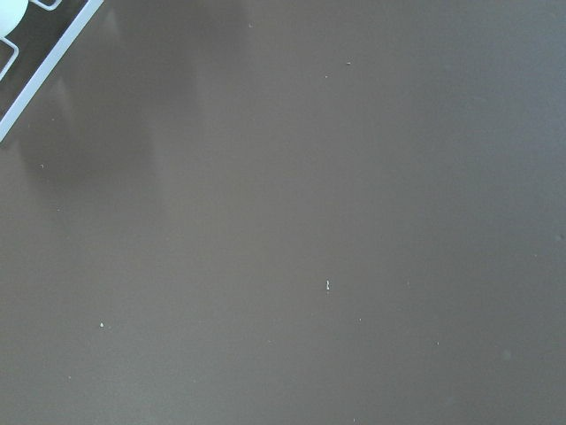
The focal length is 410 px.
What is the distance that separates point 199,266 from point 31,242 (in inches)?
6.32

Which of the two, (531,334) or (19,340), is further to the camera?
(19,340)

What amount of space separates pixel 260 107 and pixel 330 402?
272mm

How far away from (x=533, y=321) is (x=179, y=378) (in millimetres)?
321

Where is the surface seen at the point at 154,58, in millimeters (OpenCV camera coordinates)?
(-116, -140, 368)

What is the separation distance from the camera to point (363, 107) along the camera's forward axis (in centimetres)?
35.9

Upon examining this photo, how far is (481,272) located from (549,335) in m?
0.081

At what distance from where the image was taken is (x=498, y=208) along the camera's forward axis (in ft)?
1.169

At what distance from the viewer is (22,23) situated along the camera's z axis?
0.372 meters

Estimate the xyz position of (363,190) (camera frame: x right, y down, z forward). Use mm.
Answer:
(71, -21, 363)

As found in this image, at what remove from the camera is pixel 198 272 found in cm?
37.5

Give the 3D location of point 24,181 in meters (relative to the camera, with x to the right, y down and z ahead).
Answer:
(-0.241, -0.031, 0.381)

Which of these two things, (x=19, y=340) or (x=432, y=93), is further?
(x=19, y=340)

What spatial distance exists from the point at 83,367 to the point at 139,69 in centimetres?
28.0

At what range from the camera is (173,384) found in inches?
14.99

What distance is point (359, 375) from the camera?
37.0cm

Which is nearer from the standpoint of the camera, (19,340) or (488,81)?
(488,81)

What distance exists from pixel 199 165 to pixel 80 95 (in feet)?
0.417

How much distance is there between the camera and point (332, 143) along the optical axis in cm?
36.2

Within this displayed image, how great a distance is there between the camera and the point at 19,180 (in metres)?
0.381

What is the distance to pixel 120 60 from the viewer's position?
1.215ft
